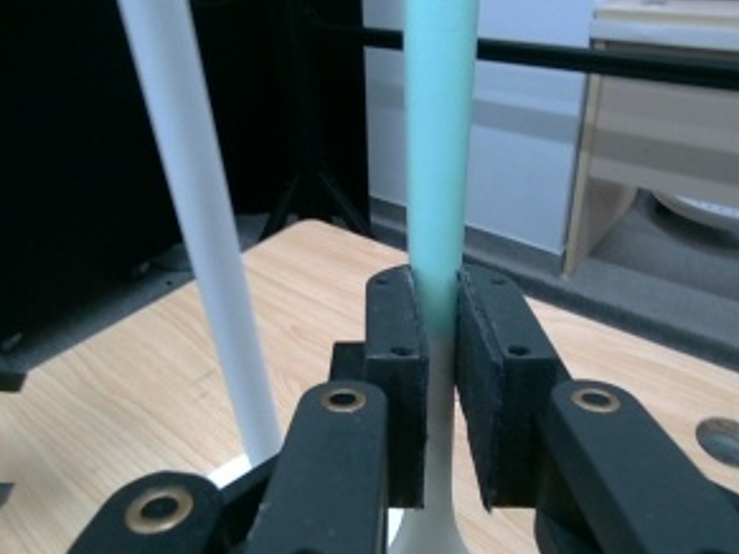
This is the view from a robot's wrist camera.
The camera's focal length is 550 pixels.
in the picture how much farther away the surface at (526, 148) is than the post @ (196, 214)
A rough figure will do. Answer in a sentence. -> The range offset of the surface at (526, 148) beyond the post @ (196, 214) is 1.3 m.
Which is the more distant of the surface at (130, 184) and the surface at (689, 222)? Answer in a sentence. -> In this photo, of the surface at (130, 184) and the surface at (689, 222), the more distant one is the surface at (689, 222).
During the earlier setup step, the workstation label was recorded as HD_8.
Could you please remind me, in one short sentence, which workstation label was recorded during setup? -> The recorded workstation label was HD_8.
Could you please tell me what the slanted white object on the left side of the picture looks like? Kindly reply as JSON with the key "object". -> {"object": "white pole"}
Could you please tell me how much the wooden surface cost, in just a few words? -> Can't tell from the photo.
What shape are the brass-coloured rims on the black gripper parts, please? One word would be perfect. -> Round
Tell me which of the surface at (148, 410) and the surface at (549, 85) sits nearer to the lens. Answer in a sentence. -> Between the surface at (148, 410) and the surface at (549, 85), the one that comes first in depth is the surface at (148, 410).
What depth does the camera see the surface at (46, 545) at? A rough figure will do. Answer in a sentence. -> Measured from the camera, the surface at (46, 545) is 0.4 m away.
